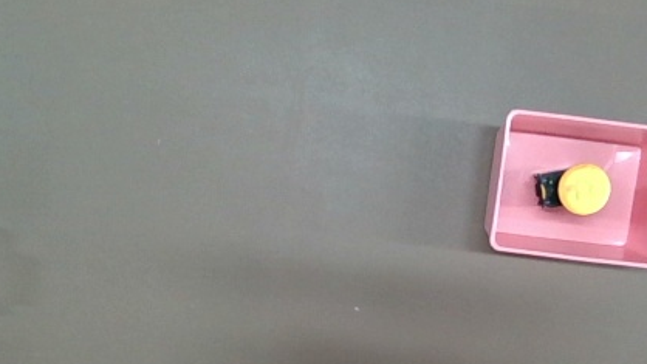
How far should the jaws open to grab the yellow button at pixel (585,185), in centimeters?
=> 3.8 centimeters.
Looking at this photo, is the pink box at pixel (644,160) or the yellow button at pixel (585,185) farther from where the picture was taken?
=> The pink box.
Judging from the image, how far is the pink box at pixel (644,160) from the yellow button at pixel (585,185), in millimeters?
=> 114 millimeters.
